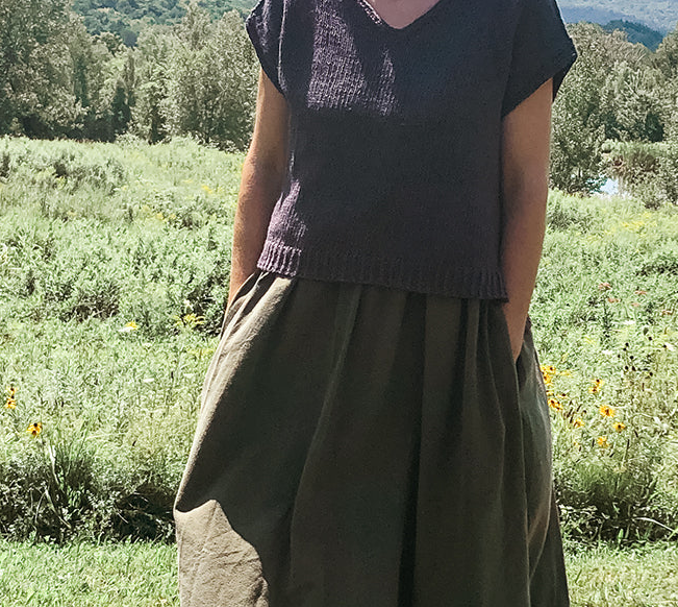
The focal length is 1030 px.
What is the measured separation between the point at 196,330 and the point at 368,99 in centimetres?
850

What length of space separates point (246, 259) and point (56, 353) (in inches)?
242

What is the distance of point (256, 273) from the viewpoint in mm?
2305

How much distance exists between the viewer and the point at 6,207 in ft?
55.2

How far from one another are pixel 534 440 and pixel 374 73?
834mm

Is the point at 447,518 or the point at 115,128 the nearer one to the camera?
the point at 447,518

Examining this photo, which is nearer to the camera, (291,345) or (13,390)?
(291,345)

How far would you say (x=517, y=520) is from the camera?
6.89 ft

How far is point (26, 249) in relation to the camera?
1277cm

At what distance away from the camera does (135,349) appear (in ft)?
28.8

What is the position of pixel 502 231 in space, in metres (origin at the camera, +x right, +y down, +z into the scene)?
(0.34, -0.15, 2.15)

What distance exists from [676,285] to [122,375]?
28.7ft

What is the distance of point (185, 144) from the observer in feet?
113

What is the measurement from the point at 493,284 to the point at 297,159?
49cm

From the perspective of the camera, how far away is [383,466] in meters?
2.04

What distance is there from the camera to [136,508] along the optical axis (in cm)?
556

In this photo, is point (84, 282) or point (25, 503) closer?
point (25, 503)

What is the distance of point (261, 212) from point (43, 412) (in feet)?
13.4

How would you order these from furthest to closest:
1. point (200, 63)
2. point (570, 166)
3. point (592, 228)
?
point (200, 63) > point (570, 166) > point (592, 228)

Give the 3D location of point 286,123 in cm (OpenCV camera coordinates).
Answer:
(-11, -40, 233)

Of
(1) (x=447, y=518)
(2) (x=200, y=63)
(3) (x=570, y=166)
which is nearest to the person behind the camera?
(1) (x=447, y=518)

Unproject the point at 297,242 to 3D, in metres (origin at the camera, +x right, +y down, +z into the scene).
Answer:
(-0.08, -0.13, 2.14)

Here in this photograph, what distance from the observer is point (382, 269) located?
2.06 m
